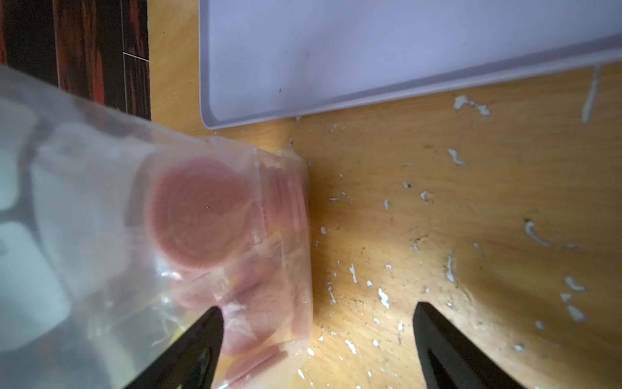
Identify whichever of the surface at (183, 325) and the lavender tray at (337, 50) lies farther from the camera.
the lavender tray at (337, 50)
Identify whichever of the surface at (172, 48) and the surface at (201, 334) lies farther from the camera.
the surface at (172, 48)
Identify whichever of the surface at (510, 248) and the surface at (364, 213) lies farther from the camera.
the surface at (364, 213)
Identify whichever of the surface at (478, 225) and the surface at (351, 306) lies farther from the camera.
the surface at (351, 306)
